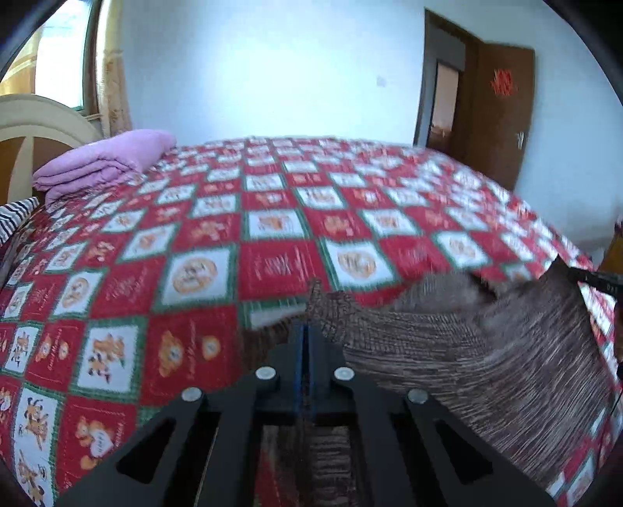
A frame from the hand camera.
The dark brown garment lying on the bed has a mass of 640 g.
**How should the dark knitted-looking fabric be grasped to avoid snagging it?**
Gently, by a bunched fold

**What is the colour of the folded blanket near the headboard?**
Light purple

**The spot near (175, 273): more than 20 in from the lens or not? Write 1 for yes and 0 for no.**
0

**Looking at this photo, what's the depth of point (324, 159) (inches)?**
25.9 in.

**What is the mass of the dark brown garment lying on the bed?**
640 g

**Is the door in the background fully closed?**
No

